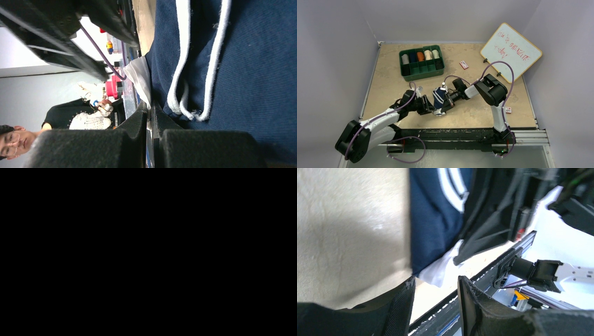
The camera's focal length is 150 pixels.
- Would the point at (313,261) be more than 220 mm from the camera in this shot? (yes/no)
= no
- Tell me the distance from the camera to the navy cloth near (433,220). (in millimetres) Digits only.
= 150
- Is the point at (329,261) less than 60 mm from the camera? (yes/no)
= no
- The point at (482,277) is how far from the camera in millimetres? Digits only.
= 355
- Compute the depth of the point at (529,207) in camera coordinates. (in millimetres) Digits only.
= 163
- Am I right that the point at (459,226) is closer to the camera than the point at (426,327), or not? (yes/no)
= yes
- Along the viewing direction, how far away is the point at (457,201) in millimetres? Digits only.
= 163
